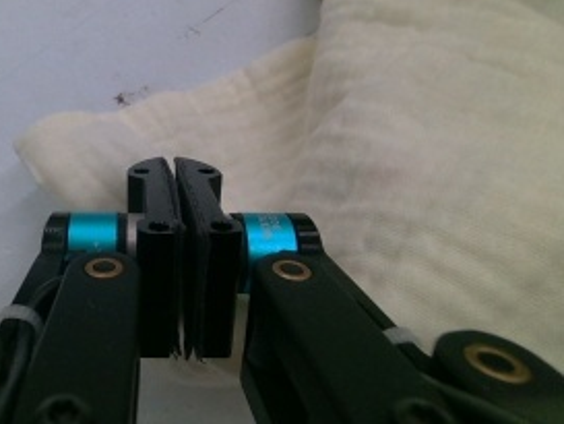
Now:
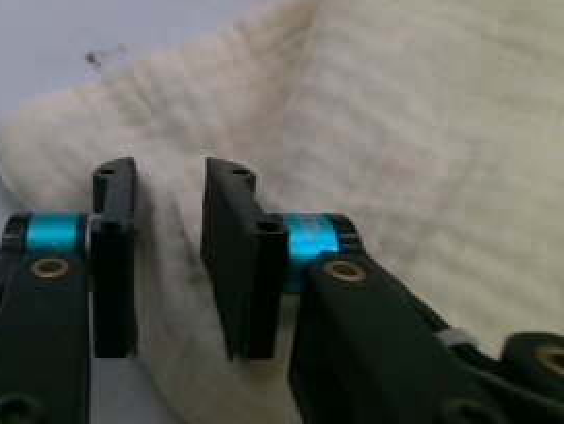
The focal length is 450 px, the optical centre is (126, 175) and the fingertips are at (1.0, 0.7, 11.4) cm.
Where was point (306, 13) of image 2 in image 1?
[308, 60]
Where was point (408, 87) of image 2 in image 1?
[395, 107]
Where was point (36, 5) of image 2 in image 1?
[74, 58]
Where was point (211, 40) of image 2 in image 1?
[221, 84]
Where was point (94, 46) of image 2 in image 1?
[123, 89]
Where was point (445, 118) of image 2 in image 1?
[433, 134]
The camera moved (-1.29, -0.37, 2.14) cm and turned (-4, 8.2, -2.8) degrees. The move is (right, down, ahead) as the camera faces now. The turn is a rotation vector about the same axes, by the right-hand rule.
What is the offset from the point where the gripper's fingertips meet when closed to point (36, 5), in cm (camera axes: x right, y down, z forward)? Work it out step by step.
Match in image 1: (74, 58)
Lens distortion: small
Without the rotation = (74, 58) rotated by (4, -8.2, 2.8) degrees = (12, 16)
Shift in x = 12 − 36 = -24 px
Pixels from centre = 12 − 126 = -114 px
Depth = (focal length × move right − pixels from centre × move ahead) ÷ shift = (450 × (-1.29) − (-114) × 2.14) ÷ (-24) = (-580.5 − (-243.96)) ÷ (-24) = -336.54 ÷ (-24) = 14.0 cm
Right of the camera = (x − centre x) × depth ÷ focal length = (36 − 126) × 14.0 ÷ 450 = -2.8 cm
Down from the camera = (y − centre y) × depth ÷ focal length = (5 − 175) × 14.0 ÷ 450 = -5.3 cm
Offset = (right, down, depth) − fingertips = (-2.8, -5.3, 14.0) − (1.0, 0.7, 11.4) = (-3.8, -6.0, 2.6) cm
Between the fingers? no
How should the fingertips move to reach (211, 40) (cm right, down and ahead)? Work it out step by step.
Match in image 1: (221, 84)
Lens distortion: small
Without the rotation = (221, 84) rotated by (4, -8.2, 2.8) degrees = (161, 56)
Shift in x = 161 − 211 = -50 px
Pixels from centre = 161 − 126 = 35 px
Depth = (focal length × move right − pixels from centre × move ahead) ÷ shift = (450 × (-1.29) − 35 × 2.14) ÷ (-50) = (-580.5 − 74.9) ÷ (-50) = -655.4 ÷ (-50) = 13.1 cm
Right of the camera = (x − centre x) × depth ÷ focal length = (211 − 126) × 13.1 ÷ 450 = 2.5 cm
Down from the camera = (y − centre y) × depth ÷ focal length = (40 − 175) × 13.1 ÷ 450 = -3.9 cm
Offset = (right, down, depth) − fingertips = (2.5, -3.9, 13.1) − (1.0, 0.7, 11.4) = (1.5, -4.6, 1.7) cm
Between the fingers? no
